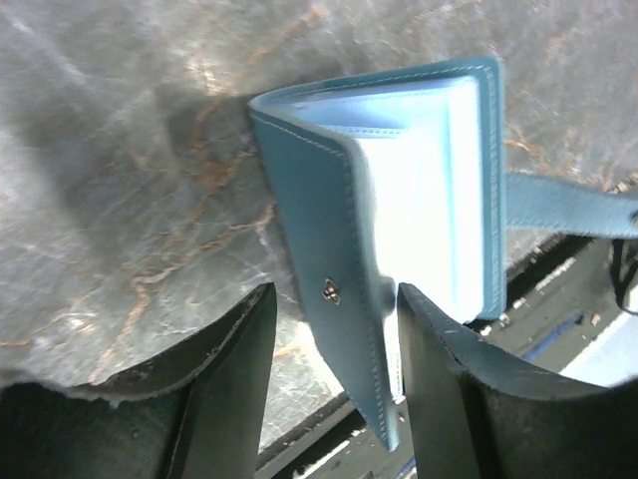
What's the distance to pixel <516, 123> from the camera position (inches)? approximately 8.9in
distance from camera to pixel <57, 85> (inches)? approximately 4.8in
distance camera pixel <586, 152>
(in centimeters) approximately 26.9cm
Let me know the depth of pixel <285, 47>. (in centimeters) approximately 15.0cm
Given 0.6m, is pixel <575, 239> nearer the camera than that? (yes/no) yes
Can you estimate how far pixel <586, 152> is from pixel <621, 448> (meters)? approximately 0.287m
